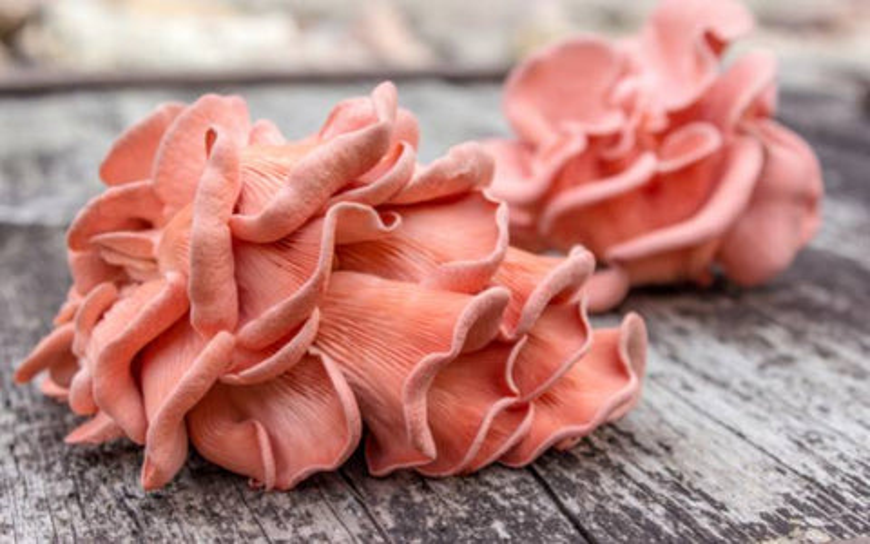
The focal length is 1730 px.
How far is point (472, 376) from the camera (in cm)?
44.1
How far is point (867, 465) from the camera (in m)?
0.461
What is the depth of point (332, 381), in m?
0.424
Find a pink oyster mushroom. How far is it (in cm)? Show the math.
Location: (321, 307)
Opposite edges: (71, 269), (642, 356)
Span in the image = √((642 - 71)² + (356 - 269)²) = 578 px
Physical span ≈ 14.5 cm
Distance from the camera = focal length × physical span / span in the image = 1730 × 14.5 / 578 = 43.4 cm
